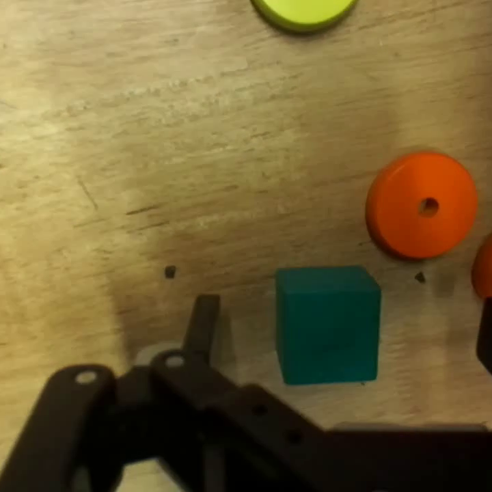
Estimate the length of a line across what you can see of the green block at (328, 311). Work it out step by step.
Physical size ≈ 3.8 cm
Endpoints: (328, 268), (328, 382)
Size in the image = 382 - 268 = 114 px
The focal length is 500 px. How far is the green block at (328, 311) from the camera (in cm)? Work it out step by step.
Distance from the camera = focal length × physical size / size in the image = 500 × 3.8 / 114 = 16.7 cm
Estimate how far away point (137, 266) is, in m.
0.176
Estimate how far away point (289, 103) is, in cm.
16.6
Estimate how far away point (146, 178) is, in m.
0.168
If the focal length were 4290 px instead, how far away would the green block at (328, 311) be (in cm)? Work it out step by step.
Distance from the camera = focal length × physical size / size in the image = 4290 × 3.8 / 114 = 143.0 cm
